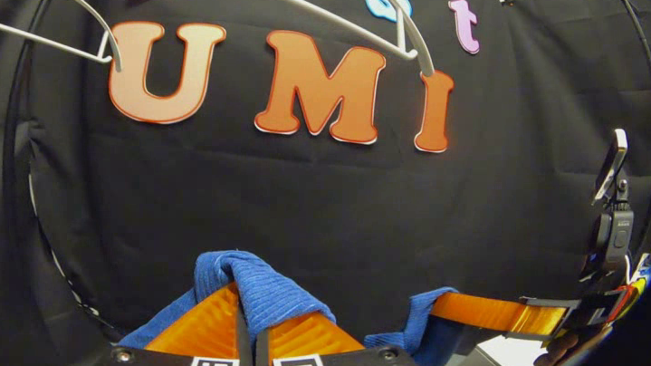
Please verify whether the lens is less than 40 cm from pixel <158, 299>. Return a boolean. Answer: false
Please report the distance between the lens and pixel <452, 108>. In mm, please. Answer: 833 mm
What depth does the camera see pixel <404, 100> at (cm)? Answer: 78.1 cm
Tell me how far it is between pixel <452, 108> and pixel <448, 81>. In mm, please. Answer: 94 mm
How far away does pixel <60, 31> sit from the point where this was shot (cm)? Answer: 42.5 cm
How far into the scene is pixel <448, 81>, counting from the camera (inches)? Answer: 32.1 in
